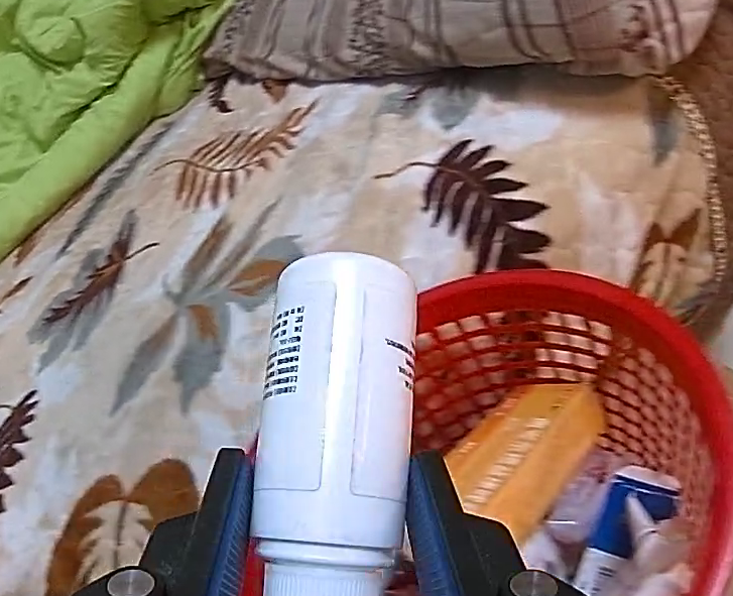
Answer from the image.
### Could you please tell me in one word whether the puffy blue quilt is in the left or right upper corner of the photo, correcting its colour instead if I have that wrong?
Green

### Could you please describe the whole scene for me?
A gripper with dark jaws is holding a white bottle upside down over a surface covered with a leaf-patterned fabric. A red plastic basket at the lower right contains an orange box and some other items. A green quilt and a striped, patterned cushion or folded fabric lie towards the back.

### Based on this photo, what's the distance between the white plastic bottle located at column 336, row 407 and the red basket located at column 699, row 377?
0.145 m.

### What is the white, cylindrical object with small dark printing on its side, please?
A plastic bottle

